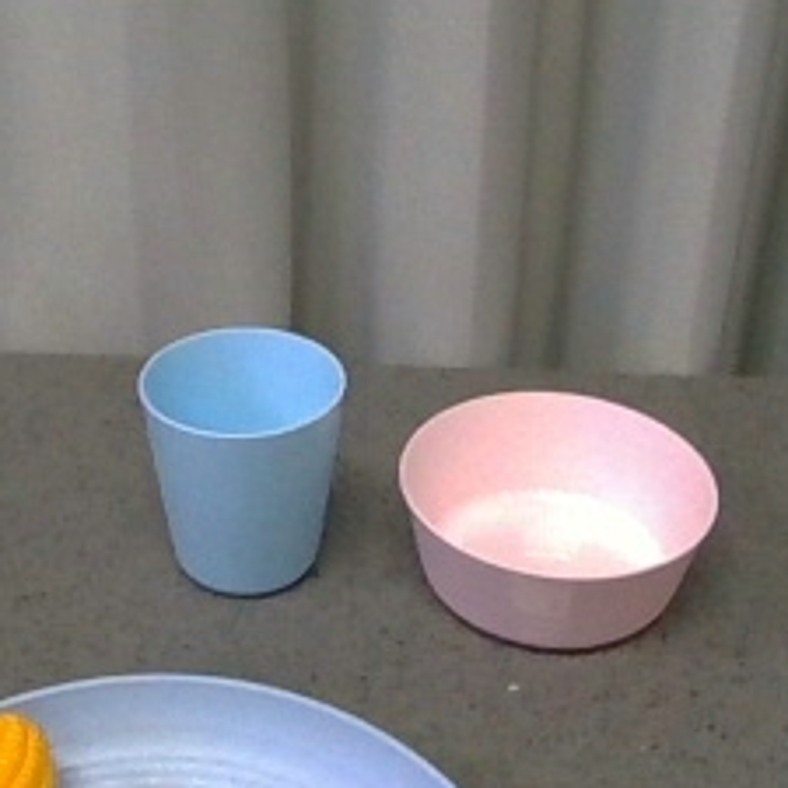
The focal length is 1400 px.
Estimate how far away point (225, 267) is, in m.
0.674
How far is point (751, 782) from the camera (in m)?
0.455
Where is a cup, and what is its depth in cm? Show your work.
Location: (246, 397)
Edges: (241, 327), (241, 593)
Span in the image = 593 - 327 = 266 px
Physical span: about 10.5 cm
Depth = focal length * physical span / span in the image = 1400 * 10.5 / 266 = 55.3 cm
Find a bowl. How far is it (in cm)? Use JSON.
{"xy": [565, 509], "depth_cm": 57.5}
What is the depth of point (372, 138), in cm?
65.3
